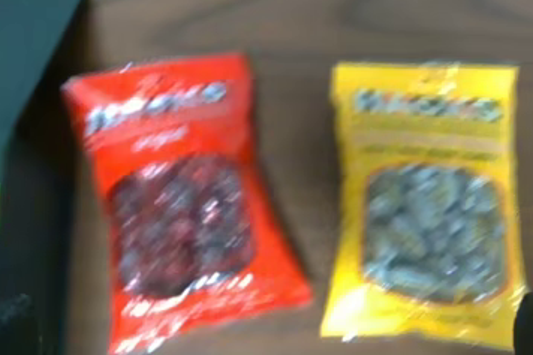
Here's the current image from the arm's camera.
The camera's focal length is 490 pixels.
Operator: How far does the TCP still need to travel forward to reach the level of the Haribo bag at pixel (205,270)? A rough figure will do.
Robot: about 142 millimetres
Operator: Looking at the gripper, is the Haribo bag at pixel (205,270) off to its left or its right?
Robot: left
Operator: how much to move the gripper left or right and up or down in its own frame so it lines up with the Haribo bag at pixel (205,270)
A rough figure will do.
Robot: 35 millimetres left / 95 millimetres down
